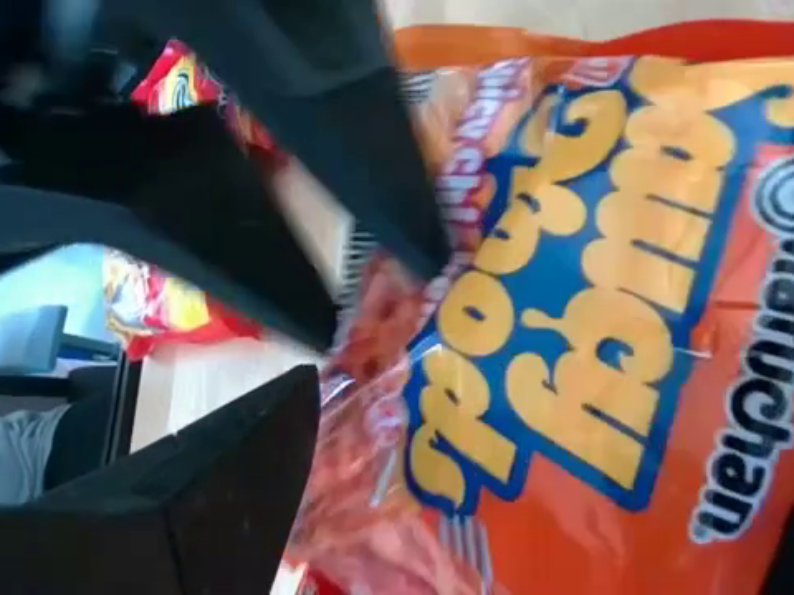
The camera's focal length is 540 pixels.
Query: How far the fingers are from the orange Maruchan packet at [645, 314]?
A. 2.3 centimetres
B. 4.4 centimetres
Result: B. 4.4 centimetres
